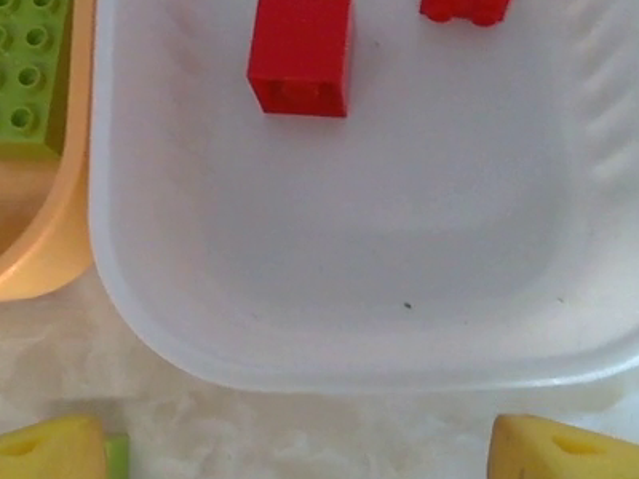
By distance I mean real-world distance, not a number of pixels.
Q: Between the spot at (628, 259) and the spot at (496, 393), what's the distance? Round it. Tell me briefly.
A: They're about 0.06 meters apart.
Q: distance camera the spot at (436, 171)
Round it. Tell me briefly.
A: The spot at (436, 171) sits about 0.22 meters away.
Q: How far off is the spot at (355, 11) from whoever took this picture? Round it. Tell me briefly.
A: Approximately 0.24 meters.
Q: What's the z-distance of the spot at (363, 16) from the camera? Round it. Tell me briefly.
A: That's 0.24 meters.
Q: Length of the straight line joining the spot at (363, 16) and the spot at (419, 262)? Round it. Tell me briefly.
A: Close to 0.10 meters.
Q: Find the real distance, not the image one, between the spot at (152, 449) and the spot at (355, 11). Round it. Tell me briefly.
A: approx 0.18 meters
